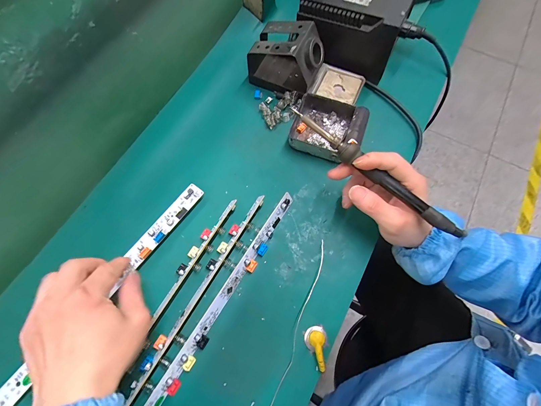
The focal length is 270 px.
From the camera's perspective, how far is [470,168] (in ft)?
3.67

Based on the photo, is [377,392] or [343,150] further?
[377,392]

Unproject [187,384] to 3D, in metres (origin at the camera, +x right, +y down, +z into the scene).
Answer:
(-0.085, 0.186, 0.276)

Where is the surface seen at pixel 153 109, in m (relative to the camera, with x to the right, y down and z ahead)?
(-0.171, -0.137, 0.392)

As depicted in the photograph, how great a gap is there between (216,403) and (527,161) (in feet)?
4.79

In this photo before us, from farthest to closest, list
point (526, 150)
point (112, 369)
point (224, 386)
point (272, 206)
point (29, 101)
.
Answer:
point (526, 150) → point (29, 101) → point (272, 206) → point (224, 386) → point (112, 369)

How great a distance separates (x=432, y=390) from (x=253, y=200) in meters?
0.36

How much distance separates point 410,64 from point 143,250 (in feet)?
1.53

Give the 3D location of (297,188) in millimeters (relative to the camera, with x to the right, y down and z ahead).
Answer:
(35, -19, 353)

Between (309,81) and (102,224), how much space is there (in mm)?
325

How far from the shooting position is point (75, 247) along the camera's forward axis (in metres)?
0.32

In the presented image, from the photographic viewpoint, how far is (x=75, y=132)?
1.235 feet

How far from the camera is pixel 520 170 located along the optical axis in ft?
3.66

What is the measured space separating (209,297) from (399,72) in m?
0.43

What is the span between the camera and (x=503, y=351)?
15.86 inches

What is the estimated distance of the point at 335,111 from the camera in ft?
1.24

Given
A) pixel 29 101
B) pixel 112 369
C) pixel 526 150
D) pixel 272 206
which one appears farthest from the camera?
pixel 526 150

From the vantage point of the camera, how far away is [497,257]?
12.38 inches

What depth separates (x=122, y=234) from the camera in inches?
13.06

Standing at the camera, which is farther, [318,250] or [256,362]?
[318,250]

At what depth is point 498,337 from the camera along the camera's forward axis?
42.5cm

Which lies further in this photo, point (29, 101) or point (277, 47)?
point (29, 101)

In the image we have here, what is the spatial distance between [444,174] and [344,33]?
3.243 feet
